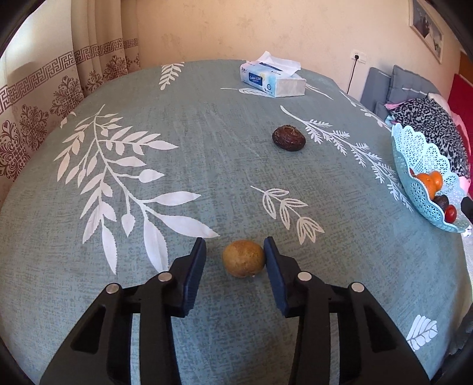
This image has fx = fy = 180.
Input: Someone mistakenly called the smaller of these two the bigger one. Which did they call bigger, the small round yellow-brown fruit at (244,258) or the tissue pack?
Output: the small round yellow-brown fruit
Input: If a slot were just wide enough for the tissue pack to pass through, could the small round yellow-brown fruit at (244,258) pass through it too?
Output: yes
